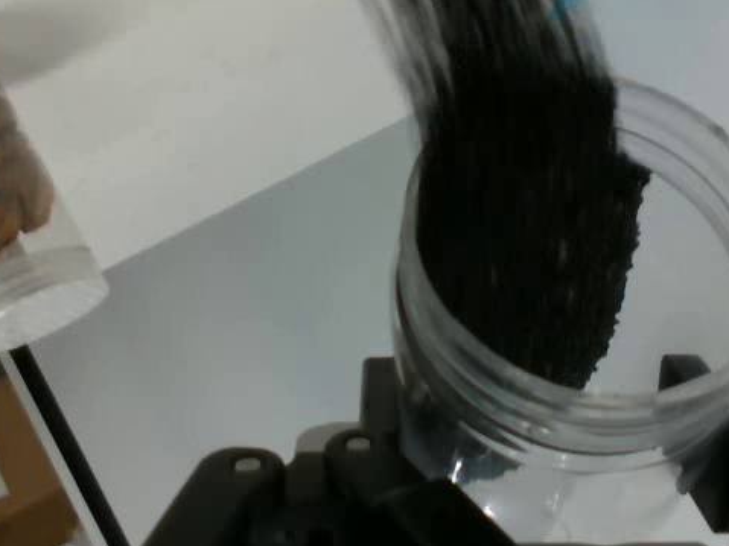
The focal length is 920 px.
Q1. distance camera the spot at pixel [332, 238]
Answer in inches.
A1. Roughly 38.3 in.

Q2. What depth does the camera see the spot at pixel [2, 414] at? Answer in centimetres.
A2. Roughly 125.7 cm.

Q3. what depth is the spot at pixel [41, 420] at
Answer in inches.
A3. Roughly 40.2 in.

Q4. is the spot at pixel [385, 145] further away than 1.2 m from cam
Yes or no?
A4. No.

